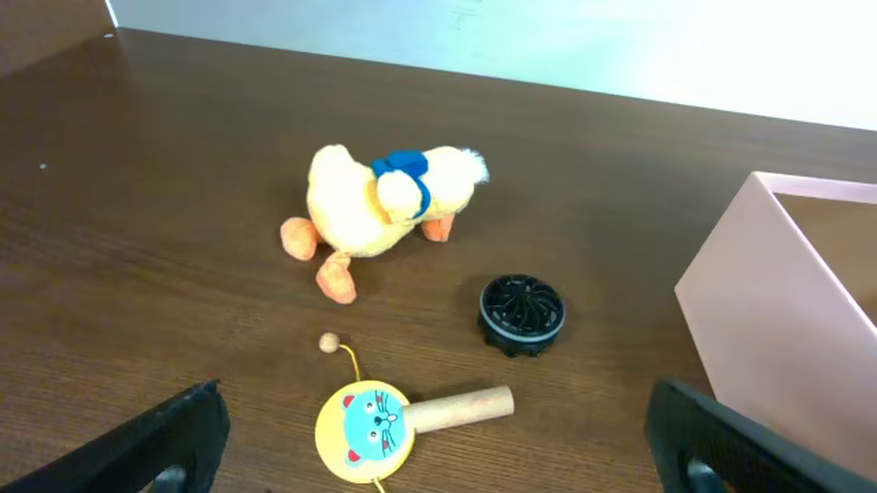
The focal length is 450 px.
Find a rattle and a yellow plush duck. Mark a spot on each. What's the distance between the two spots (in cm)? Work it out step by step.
Rattle: pixel (370, 422), depth: about 22.1 cm
Yellow plush duck: pixel (373, 200), depth: about 28.0 cm
Difference across the image: about 11.7 cm
Depth difference = 28.0 - 22.1 = 5.9 cm
Total distance = sqrt(difference across the image^2 + depth difference^2) = sqrt(11.7^2 + 5.9^2) = 13.1 cm
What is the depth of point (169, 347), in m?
0.257
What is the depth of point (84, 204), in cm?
34.2
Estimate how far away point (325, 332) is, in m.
0.273
